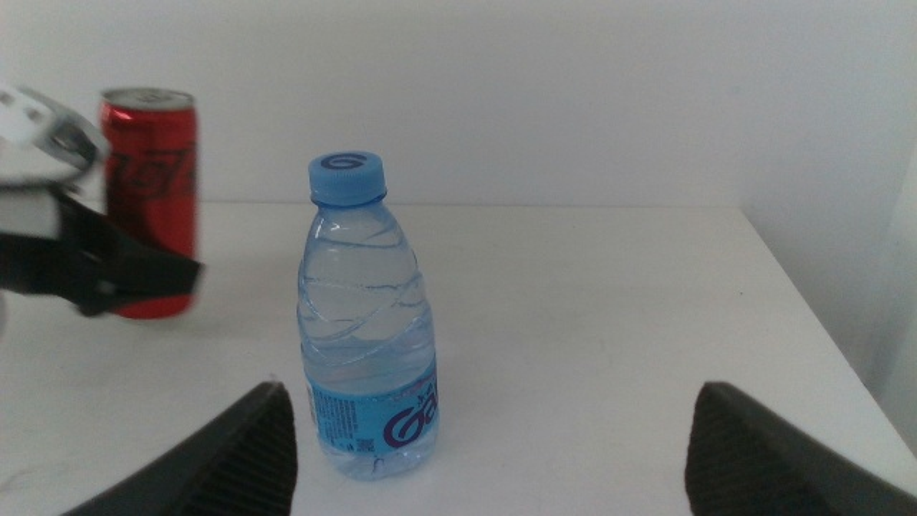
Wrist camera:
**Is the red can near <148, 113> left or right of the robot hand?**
left

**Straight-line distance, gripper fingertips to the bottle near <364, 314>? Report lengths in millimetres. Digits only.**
172

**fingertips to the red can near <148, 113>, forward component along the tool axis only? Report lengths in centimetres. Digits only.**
30.1

